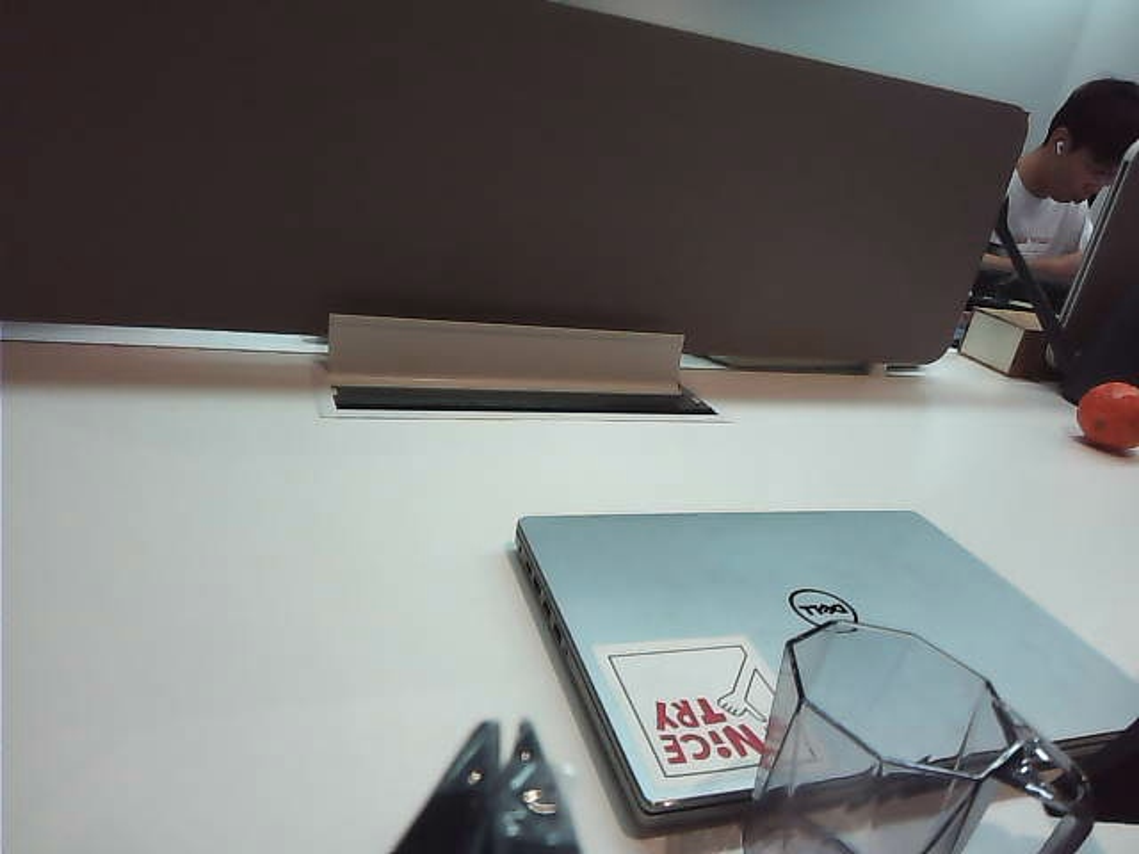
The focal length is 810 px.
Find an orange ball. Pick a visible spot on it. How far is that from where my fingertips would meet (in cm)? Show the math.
Where the fingertips would meet: at (505, 753), depth ≈ 9.5 cm
Orange ball: at (1111, 413), depth ≈ 90.2 cm
Forward = object depth - fingertip depth = 90.2 - 9.5 = 80.7 cm
Right of the fingertips ≈ 59.4 cm
Down from the fingertips ≈ -5.5 cm
Distance = √(forward² + right² + down²) = √(80.7² + 59.4² + (-5.5)²) = 100.4 cm
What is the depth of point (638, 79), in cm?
75.5
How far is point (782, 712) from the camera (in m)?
0.284
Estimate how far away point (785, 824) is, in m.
0.280
